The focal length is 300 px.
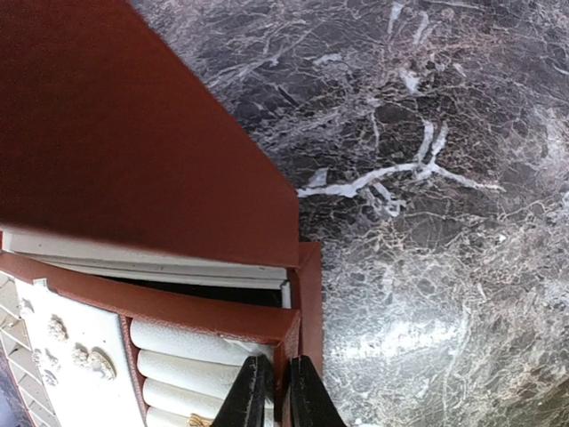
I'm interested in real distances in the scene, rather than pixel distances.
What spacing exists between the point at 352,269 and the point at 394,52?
122 mm

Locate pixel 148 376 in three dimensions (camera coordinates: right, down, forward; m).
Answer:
(-0.047, 0.060, 0.095)

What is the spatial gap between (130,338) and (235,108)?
134mm

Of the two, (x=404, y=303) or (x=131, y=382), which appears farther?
(x=404, y=303)

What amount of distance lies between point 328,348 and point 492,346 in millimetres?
103

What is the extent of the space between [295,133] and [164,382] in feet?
0.445

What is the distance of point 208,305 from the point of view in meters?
0.098

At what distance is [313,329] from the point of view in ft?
0.449

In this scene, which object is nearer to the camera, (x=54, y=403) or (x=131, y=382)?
(x=131, y=382)

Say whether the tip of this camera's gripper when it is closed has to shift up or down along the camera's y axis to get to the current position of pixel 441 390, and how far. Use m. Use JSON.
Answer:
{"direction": "down", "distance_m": 0.060}

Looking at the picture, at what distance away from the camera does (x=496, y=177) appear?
5.30 inches

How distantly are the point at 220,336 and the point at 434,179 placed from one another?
0.128 m

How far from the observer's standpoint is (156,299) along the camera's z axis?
9.8 centimetres

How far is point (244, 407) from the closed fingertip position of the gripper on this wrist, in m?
0.032

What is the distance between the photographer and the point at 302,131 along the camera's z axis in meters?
0.162

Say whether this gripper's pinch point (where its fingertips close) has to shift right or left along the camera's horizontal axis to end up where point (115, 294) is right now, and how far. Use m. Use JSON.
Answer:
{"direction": "left", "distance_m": 0.059}

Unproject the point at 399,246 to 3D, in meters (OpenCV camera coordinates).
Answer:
(0.066, 0.017, 0.153)

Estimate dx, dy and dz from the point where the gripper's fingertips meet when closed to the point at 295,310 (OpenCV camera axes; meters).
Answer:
(0.006, -0.020, 0.002)

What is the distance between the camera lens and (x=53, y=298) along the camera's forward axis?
97 millimetres

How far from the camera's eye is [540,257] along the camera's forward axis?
0.423 feet

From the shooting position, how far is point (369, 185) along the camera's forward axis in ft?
0.507

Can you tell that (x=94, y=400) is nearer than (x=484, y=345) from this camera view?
Yes

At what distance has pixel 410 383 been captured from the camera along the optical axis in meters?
0.156

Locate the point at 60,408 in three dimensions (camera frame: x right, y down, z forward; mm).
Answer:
(-122, 110, 118)

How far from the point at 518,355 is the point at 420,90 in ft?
0.566
